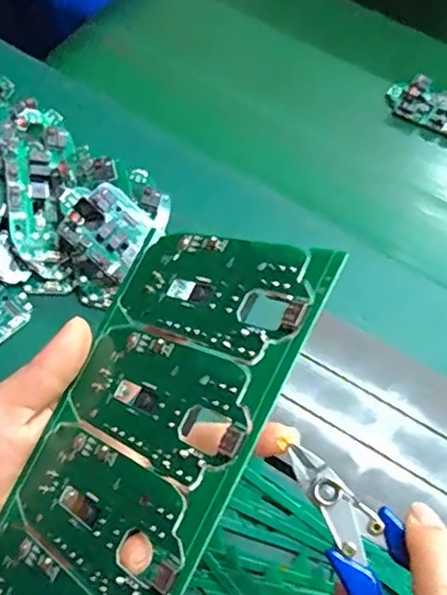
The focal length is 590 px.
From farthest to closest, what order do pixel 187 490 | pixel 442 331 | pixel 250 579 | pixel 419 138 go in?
pixel 419 138, pixel 442 331, pixel 250 579, pixel 187 490

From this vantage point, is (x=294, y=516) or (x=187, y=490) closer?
(x=187, y=490)

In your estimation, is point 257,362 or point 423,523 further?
point 423,523

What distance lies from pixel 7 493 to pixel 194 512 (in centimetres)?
10.5

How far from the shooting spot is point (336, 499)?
0.239 m

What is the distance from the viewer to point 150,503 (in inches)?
7.92

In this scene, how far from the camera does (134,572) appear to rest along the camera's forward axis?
19.7cm

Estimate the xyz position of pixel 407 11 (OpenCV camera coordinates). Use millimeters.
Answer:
(163, -254, 575)

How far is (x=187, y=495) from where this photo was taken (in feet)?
0.636

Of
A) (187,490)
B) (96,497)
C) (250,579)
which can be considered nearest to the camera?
(187,490)

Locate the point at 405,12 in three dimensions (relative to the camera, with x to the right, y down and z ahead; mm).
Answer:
(162, -253, 576)

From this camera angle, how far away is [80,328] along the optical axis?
26.2cm

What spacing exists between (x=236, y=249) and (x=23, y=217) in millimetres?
188

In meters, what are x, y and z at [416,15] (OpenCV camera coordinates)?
(0.171, -0.250, 0.574)

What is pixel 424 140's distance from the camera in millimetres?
484

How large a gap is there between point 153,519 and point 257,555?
0.144 meters

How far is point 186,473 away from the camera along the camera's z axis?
0.651 feet

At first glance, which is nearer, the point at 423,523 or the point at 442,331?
the point at 423,523

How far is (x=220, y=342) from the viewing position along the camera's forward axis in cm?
21.9

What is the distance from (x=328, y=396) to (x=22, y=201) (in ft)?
0.742

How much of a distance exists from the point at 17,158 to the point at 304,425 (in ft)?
0.797

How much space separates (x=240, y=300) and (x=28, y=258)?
19.7 centimetres

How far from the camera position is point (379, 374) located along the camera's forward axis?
374mm
